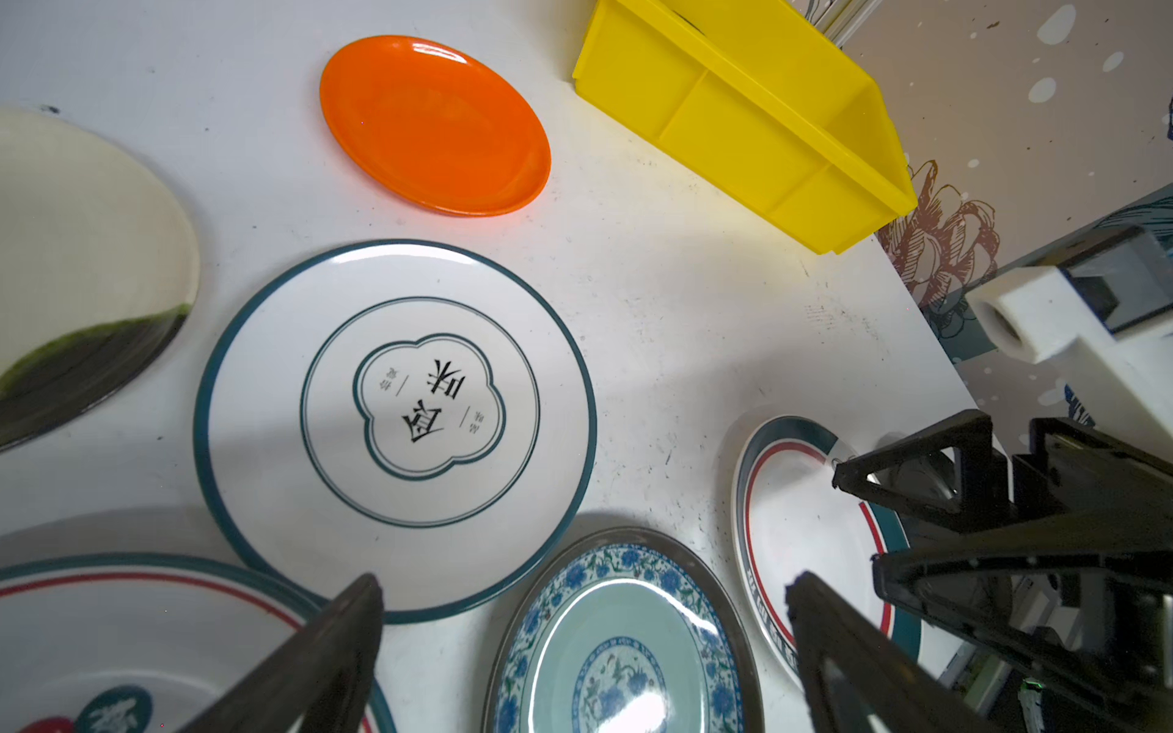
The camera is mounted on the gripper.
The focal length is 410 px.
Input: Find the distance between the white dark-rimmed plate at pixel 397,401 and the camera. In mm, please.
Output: Around 211 millimetres.
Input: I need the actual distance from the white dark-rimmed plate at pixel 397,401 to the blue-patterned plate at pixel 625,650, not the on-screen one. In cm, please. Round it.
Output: Approximately 17 centimetres.
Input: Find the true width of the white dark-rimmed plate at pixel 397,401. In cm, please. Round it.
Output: Something like 18 centimetres.
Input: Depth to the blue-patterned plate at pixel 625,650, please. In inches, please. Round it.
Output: 8 inches, roughly.
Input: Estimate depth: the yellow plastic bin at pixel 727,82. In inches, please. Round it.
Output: Roughly 14 inches from the viewpoint.
